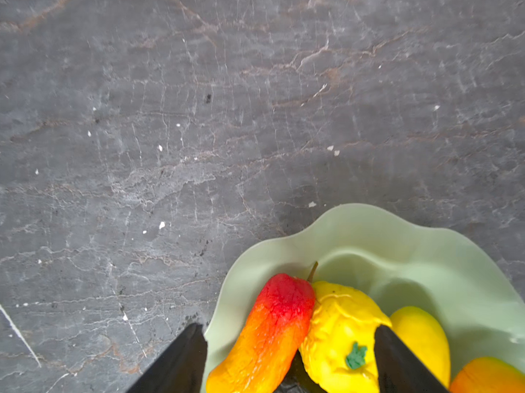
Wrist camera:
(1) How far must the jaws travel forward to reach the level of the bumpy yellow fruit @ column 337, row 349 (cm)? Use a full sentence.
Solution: The remaining forward travel before the fingers are even with the bumpy yellow fruit @ column 337, row 349 is 3.0 centimeters.
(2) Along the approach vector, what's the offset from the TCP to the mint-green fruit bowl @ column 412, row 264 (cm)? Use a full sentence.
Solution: The forward distance from the fingertips along the approach axis to the mint-green fruit bowl is 7.7 centimeters.
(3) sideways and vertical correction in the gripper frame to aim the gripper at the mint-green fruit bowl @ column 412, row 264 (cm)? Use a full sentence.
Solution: The in-plane displacement from the gripper axis to the mint-green fruit bowl @ column 412, row 264 amounts to 8.9 centimeters right and 3.8 centimeters down.
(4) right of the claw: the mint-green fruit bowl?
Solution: yes
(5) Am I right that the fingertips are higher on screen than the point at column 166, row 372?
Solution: Yes.
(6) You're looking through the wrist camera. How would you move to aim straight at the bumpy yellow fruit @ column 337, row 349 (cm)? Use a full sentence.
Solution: Lining up the fingers on the bumpy yellow fruit @ column 337, row 349 means moving them 2.7 centimeters right and 5.7 centimeters down.
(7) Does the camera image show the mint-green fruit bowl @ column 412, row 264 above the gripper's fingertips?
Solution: Yes.
